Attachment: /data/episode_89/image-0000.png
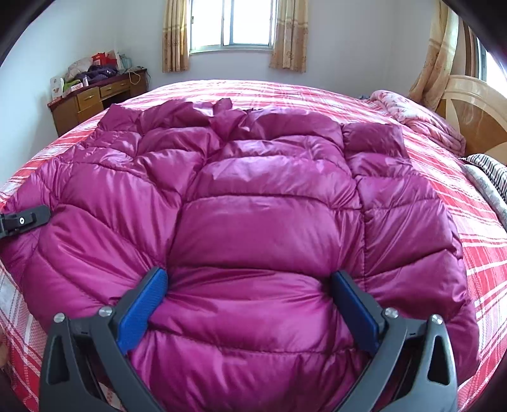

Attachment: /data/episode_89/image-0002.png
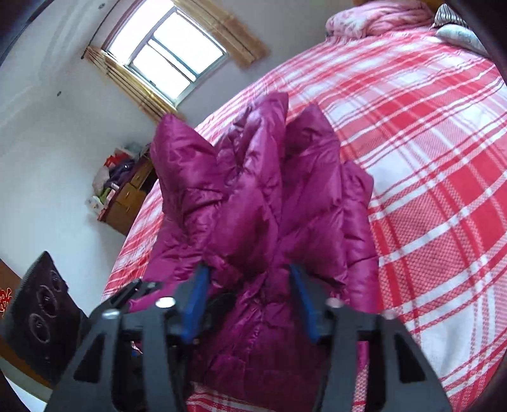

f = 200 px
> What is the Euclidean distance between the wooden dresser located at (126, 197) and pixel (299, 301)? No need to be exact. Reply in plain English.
Approximately 2.22 metres.
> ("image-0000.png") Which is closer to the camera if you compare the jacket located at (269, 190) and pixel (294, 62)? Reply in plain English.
The jacket located at (269, 190) is in front.
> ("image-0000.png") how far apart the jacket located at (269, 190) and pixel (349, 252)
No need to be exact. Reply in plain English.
That's roughly 0.06 metres.
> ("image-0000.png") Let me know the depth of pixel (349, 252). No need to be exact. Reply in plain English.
Close to 0.11 metres.
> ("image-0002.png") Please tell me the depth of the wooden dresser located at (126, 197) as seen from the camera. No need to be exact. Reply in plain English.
The depth is 1.84 metres.
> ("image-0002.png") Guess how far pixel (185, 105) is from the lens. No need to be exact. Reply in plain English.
2.05 metres or so.
